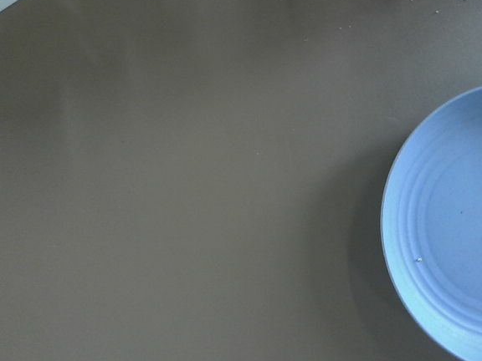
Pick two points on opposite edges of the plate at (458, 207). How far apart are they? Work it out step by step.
Actual size ≈ 20.0 cm
Edge pixels: (458, 96), (458, 356)
Apparent size = 356 − 96 = 260 px
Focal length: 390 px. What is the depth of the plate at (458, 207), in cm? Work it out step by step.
Distance = focal length × actual size / apparent size = 390 × 20.0 / 260 = 30.0 cm
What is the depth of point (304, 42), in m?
0.338
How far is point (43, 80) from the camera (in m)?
0.333
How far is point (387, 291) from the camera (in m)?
0.323
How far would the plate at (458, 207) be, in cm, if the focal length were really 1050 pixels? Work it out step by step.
Distance = focal length × actual size / apparent size = 1050 × 20.0 / 260 = 80.8 cm
